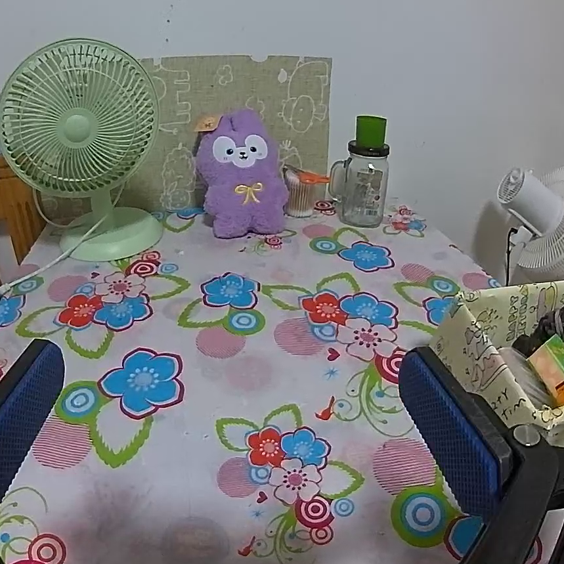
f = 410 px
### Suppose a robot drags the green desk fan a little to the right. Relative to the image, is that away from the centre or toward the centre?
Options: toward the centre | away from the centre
toward the centre

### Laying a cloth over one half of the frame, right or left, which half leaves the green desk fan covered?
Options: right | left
left

